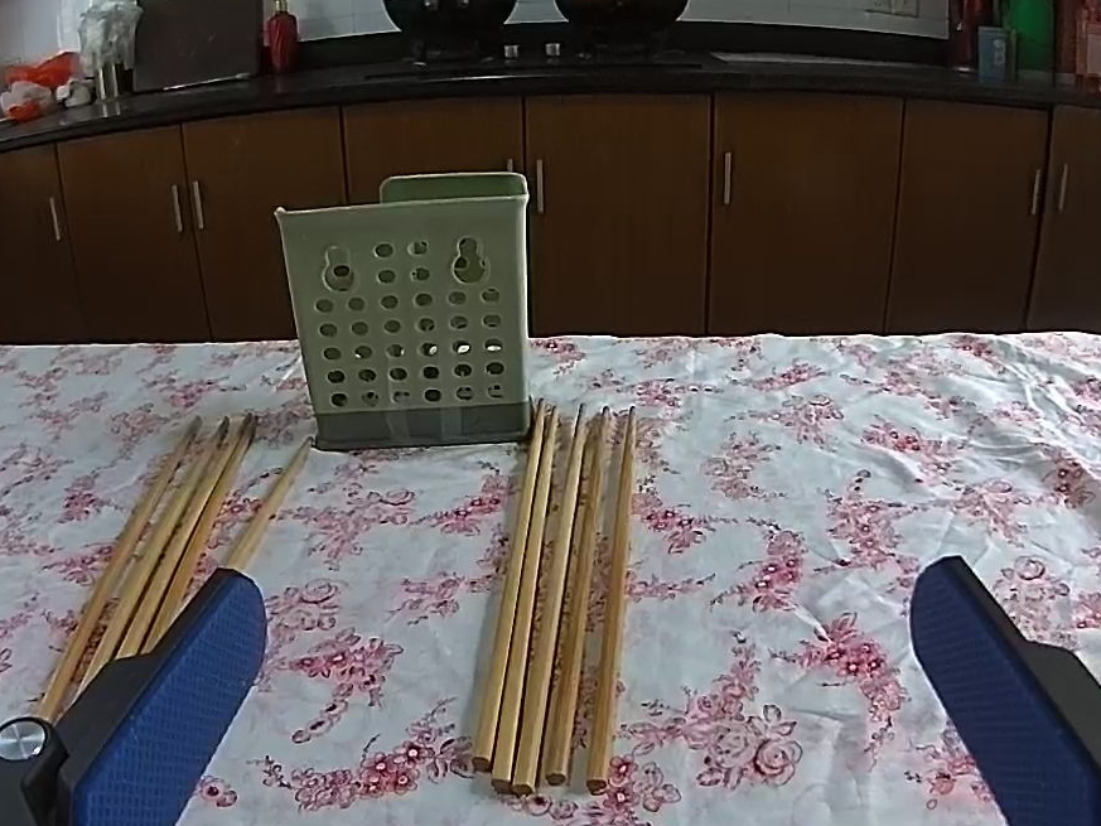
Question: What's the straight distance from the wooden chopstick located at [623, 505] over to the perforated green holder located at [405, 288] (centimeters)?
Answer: Roughly 16.0 cm.

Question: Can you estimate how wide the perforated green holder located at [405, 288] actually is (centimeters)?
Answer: Roughly 12.7 cm.

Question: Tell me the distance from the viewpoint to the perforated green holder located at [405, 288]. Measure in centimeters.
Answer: Roughly 40.4 cm.

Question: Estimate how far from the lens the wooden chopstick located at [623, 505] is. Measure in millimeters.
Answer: Roughly 382 mm.

